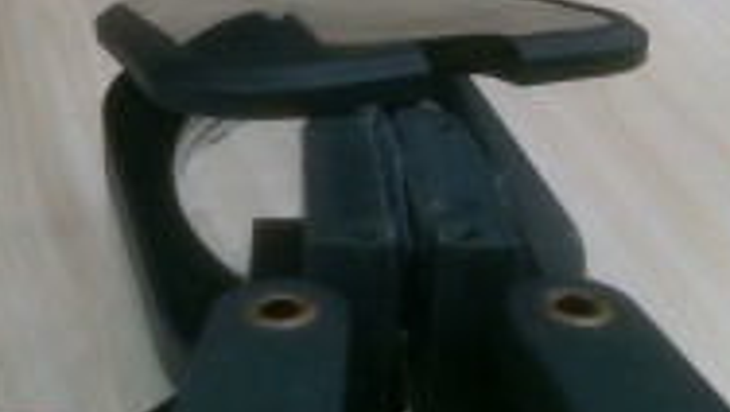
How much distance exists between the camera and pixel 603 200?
278 millimetres

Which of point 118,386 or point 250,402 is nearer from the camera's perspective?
point 250,402

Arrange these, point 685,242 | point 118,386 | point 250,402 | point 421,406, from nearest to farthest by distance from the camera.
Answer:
point 250,402
point 421,406
point 118,386
point 685,242

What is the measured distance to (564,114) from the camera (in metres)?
0.301

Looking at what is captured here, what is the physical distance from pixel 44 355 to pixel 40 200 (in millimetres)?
48

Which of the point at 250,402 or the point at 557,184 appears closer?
the point at 250,402

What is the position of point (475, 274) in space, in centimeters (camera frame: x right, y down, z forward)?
(1.0, 0.6, 7.9)

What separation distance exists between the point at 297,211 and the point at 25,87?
9.5 centimetres

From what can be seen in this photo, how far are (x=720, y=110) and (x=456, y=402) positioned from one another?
0.273 meters

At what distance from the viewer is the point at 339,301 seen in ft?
0.236

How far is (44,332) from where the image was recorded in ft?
0.682

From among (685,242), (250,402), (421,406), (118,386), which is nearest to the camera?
(250,402)

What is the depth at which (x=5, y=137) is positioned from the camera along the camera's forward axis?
24.2 cm

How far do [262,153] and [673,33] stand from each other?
186 millimetres

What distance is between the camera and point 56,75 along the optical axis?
261 millimetres

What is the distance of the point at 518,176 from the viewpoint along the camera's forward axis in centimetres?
14.6

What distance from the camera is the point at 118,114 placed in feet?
0.488

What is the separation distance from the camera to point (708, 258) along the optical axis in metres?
0.272

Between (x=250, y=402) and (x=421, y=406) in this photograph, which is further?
(x=421, y=406)

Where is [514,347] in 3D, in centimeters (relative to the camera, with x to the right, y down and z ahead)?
(1.2, 1.1, 7.1)

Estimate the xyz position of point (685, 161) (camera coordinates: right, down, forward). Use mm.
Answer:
(109, -16, 298)
